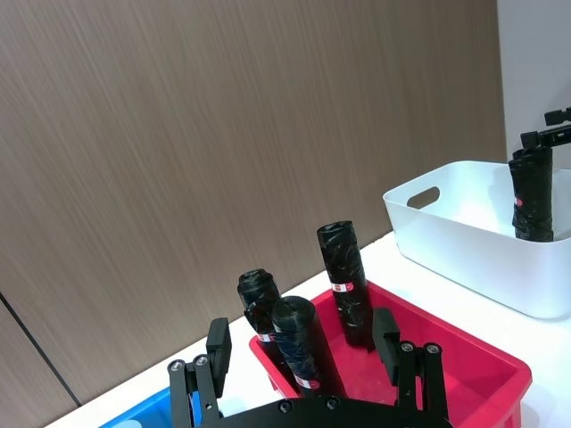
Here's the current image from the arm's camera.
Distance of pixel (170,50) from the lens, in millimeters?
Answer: Estimated at 484 millimeters.
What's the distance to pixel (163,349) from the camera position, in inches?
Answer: About 21.9 inches.
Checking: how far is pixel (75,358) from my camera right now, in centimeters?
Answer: The depth is 50.0 centimeters.
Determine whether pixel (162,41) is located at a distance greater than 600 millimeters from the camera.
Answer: no
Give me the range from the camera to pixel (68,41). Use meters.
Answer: Approximately 0.431 meters.
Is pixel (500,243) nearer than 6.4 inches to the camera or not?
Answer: no
